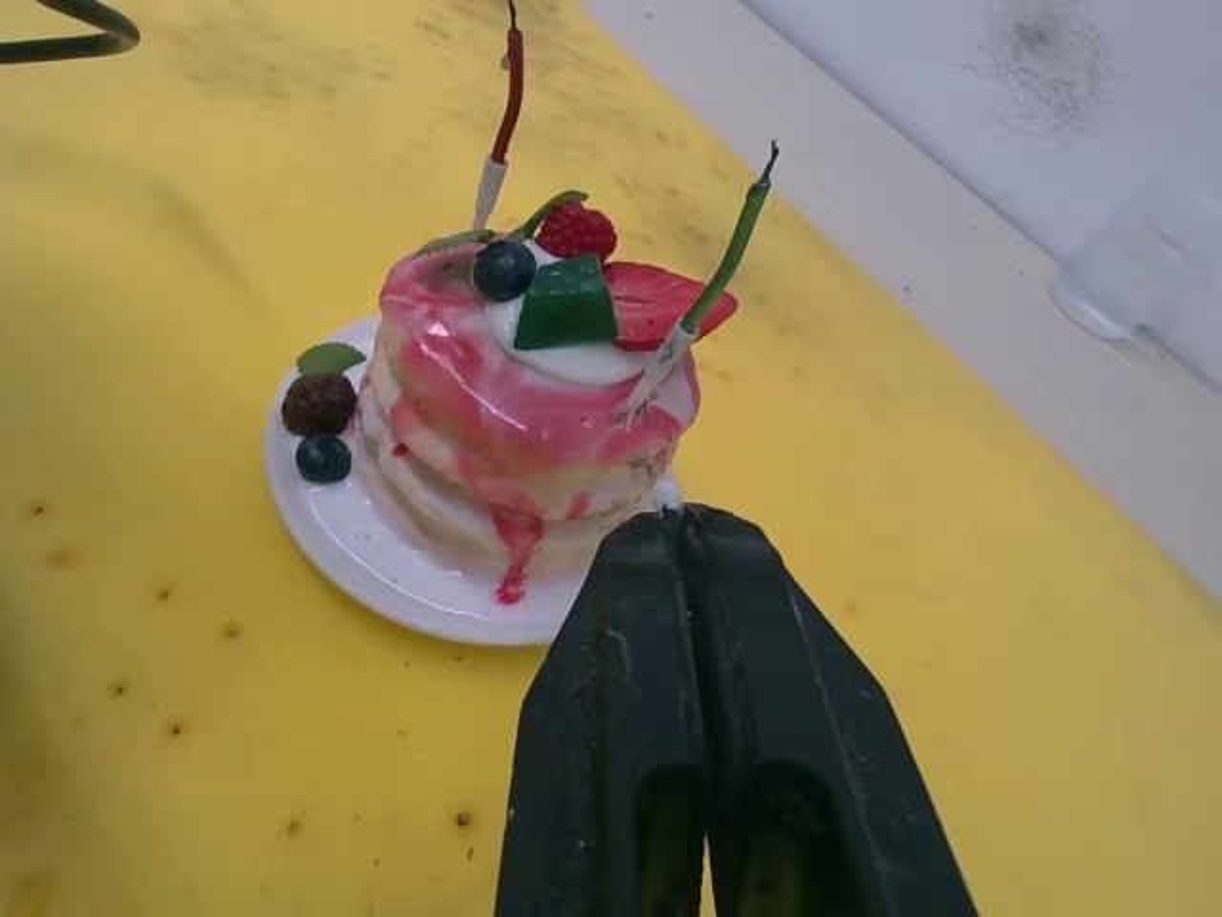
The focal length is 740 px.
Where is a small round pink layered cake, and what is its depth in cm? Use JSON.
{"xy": [510, 459], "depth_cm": 16.4}
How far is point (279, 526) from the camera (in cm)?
19.4
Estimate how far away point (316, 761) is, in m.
0.162
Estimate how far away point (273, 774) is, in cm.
15.8
